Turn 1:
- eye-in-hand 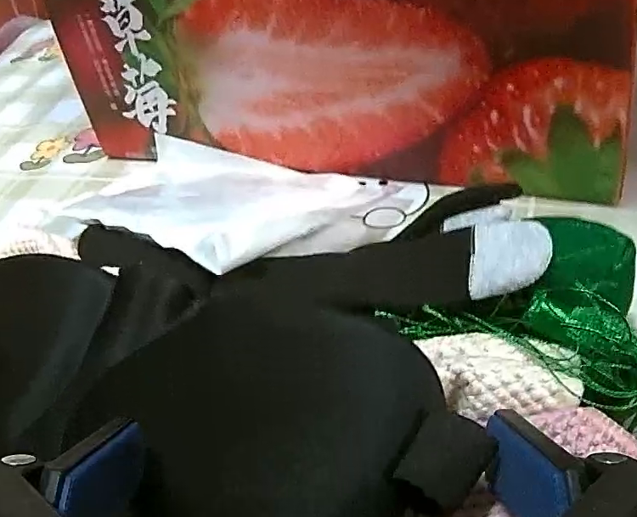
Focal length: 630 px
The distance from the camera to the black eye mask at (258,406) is 14.6 cm.
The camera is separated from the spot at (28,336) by 21.6 cm.
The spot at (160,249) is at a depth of 25.0 cm.
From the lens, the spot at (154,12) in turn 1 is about 30.0 cm away.
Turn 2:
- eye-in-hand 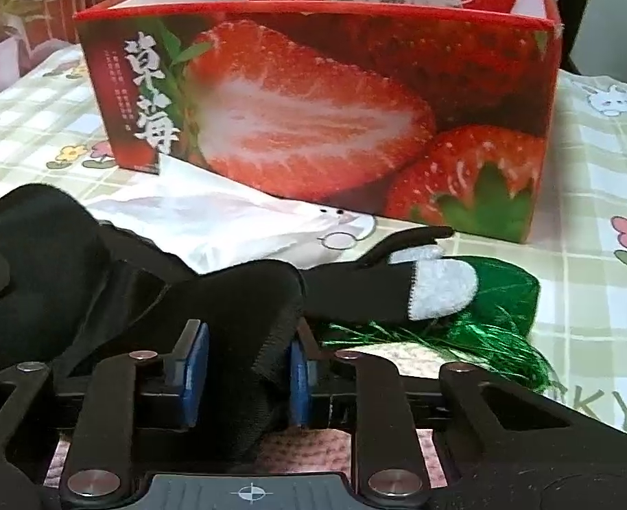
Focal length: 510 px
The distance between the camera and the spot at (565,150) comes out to 35.9 cm.
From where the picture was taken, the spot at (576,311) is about 24.2 cm away.
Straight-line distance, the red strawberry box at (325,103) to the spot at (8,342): 20.4 cm.
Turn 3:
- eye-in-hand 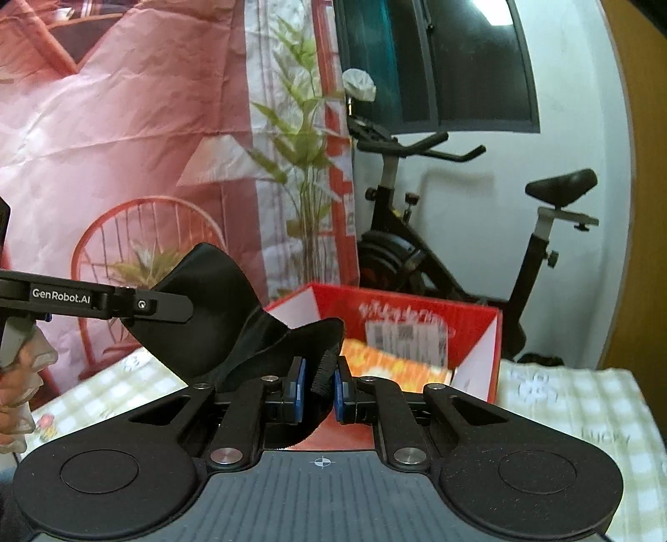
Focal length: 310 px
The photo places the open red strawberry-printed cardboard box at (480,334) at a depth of 39.5 cm.
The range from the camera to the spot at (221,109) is 68.1 cm.
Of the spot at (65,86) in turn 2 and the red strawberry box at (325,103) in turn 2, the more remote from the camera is the spot at (65,86) in turn 2.
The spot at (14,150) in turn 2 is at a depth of 43.7 cm.
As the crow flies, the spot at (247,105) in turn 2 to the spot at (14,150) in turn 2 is 29.0 cm.
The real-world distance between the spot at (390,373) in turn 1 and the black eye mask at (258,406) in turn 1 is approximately 3.2 cm.
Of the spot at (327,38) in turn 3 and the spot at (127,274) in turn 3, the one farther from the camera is the spot at (327,38) in turn 3.
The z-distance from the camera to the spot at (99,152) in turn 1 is 41.0 cm.
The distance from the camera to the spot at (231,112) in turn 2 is 30.7 cm.
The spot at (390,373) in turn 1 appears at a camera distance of 14.6 cm.
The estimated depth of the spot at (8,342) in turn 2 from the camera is 19.2 cm.
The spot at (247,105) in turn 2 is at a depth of 29.8 cm.
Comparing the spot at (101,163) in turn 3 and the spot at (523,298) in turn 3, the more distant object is the spot at (523,298) in turn 3.
